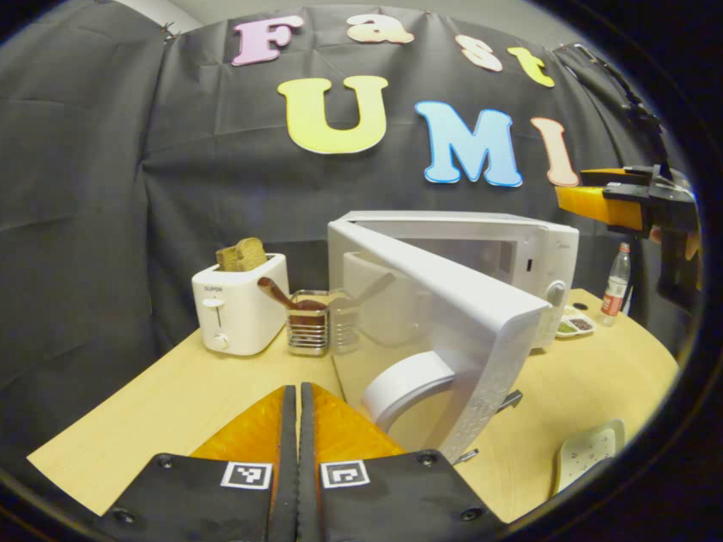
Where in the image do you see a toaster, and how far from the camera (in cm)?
[239, 314], 42.1 cm

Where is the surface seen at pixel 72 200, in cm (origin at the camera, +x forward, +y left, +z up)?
(37.3, 71.3, 21.4)

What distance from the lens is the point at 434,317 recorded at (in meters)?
0.133

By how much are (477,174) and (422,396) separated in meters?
0.843

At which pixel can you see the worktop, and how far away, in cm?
(160, 415), 25.3 cm

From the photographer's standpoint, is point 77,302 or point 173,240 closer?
point 77,302

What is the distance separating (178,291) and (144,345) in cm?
24.6

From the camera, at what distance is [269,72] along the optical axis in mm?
637

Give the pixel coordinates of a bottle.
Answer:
(615, 285)

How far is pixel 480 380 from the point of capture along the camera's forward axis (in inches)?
3.88

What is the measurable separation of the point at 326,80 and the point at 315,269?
27.06 inches

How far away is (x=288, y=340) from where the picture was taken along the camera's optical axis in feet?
1.568

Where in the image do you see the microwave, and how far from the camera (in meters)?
(517, 253), 0.413 meters

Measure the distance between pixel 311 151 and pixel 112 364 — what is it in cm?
93.8

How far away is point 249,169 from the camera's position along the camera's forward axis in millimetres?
693

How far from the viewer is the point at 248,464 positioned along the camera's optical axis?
6.0 cm

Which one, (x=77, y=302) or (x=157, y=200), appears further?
(x=157, y=200)

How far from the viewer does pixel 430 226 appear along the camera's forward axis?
0.387 meters

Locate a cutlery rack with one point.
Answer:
(309, 329)

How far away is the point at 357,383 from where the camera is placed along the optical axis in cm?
28.5

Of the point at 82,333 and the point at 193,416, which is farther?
the point at 82,333

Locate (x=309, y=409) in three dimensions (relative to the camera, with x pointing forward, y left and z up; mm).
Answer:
(111, 21, -73)
